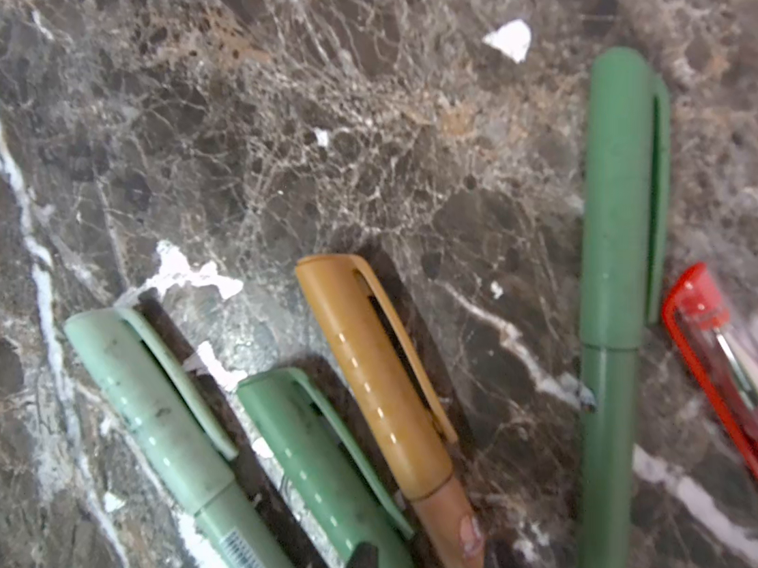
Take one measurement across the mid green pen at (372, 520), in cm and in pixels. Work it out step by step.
True size ≈ 1.7 cm
Opposite edges: (332, 546), (396, 505)
Size in the image = √((396 − 332)² + (546 − 505)²) = 76 px
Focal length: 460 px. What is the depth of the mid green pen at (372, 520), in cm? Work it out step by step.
Distance = focal length × true size / size in the image = 460 × 1.7 / 76 = 10.3 cm
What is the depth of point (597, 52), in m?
0.107
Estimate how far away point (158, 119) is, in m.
0.128
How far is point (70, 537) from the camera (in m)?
0.136
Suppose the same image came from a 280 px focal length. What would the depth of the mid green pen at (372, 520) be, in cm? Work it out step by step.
Distance = focal length × true size / size in the image = 280 × 1.7 / 76 = 6.3 cm
